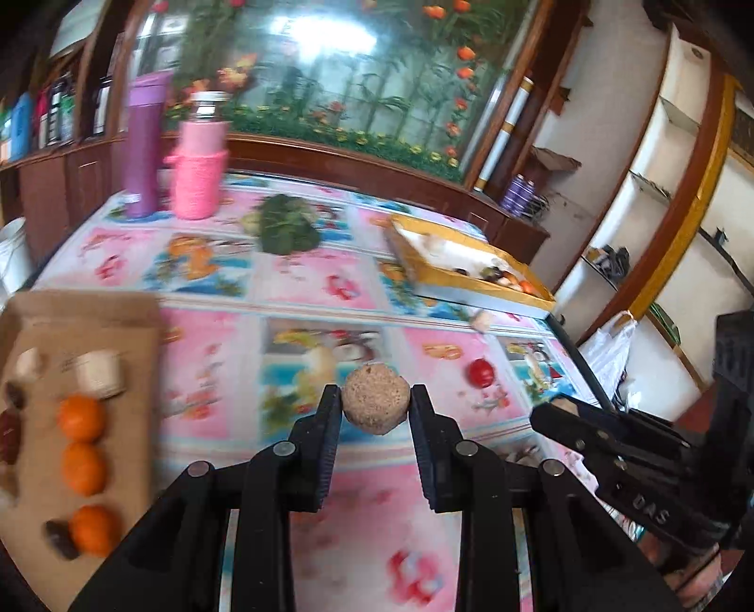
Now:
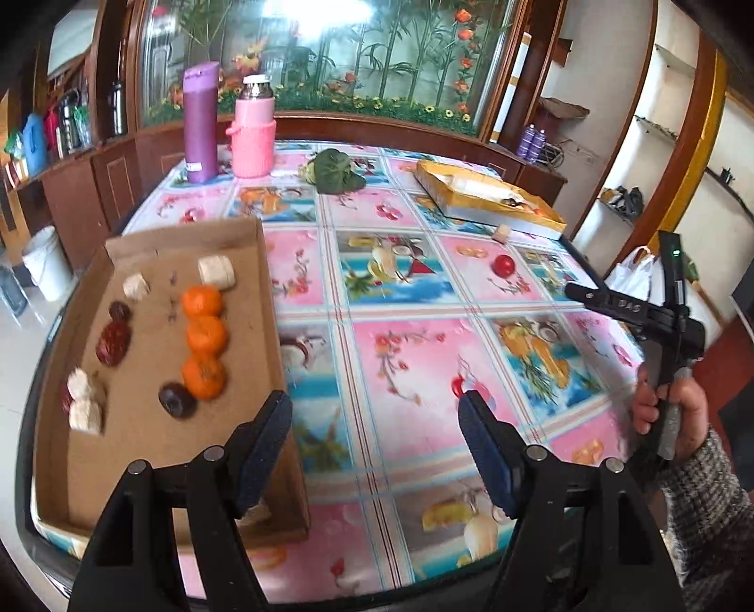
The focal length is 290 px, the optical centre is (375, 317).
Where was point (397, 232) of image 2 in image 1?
[346, 320]
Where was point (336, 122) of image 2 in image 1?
[314, 154]
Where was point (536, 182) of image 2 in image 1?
[518, 236]
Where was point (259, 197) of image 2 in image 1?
[187, 251]
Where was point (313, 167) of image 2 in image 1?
[260, 216]
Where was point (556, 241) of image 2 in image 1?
[543, 321]
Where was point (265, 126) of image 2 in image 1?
[211, 157]
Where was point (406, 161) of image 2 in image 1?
[378, 212]
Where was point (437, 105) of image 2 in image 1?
[424, 146]
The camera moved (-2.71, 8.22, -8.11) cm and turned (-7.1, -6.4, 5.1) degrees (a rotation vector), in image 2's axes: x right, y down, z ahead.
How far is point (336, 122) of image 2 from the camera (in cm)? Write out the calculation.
In image 1: (314, 154)
Lens distortion: too large to triangulate
Depth by eye ~ 107.9 cm
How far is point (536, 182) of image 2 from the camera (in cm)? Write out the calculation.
In image 1: (518, 236)
Lens distortion: too large to triangulate
Depth by eye ~ 135.6 cm
